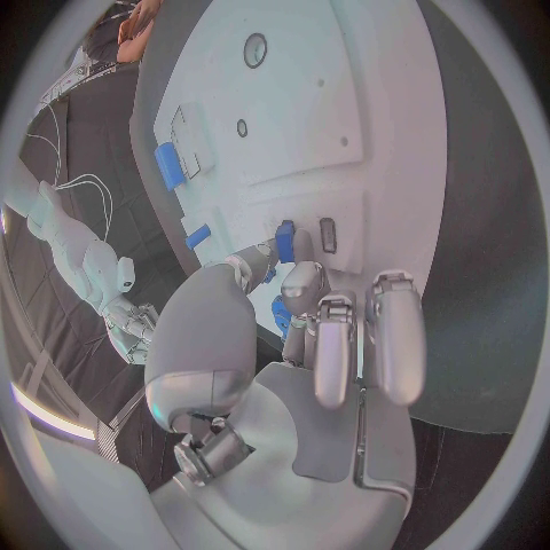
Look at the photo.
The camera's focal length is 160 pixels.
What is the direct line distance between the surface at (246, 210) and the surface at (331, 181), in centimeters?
9.7
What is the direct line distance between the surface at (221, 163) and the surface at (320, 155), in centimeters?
11.5
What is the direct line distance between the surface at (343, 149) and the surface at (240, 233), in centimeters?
14.8
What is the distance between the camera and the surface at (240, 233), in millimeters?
194
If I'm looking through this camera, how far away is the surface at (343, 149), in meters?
0.074
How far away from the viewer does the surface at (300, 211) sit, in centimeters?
11.5
